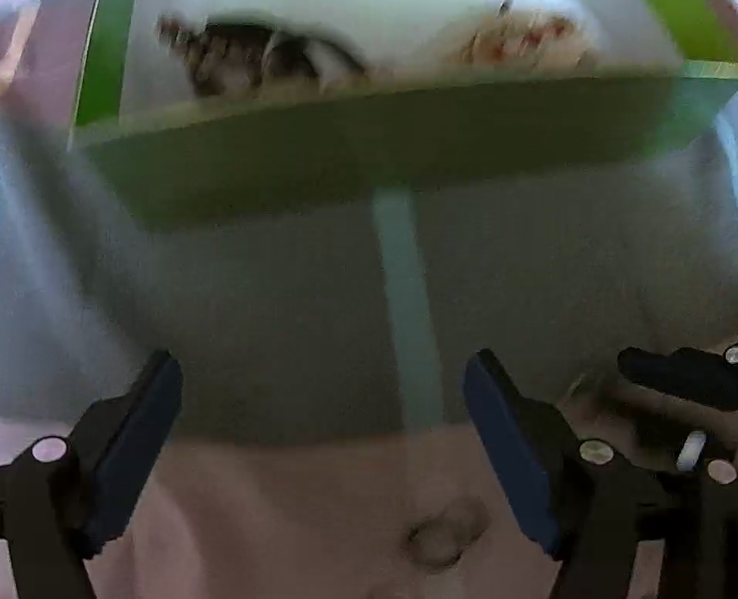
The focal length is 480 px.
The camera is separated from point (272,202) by 0.18m.
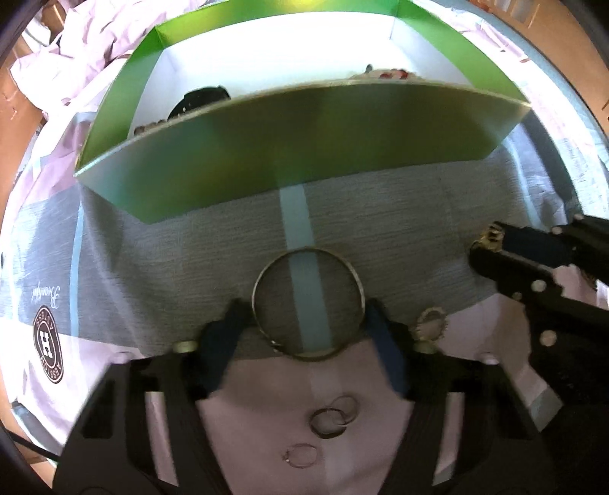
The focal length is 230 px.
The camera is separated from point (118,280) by 0.12m.
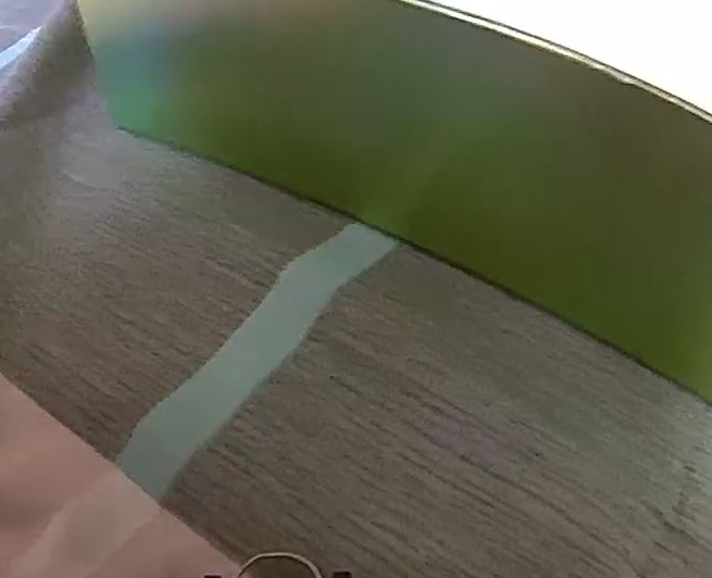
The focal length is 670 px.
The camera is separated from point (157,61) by 0.18m.
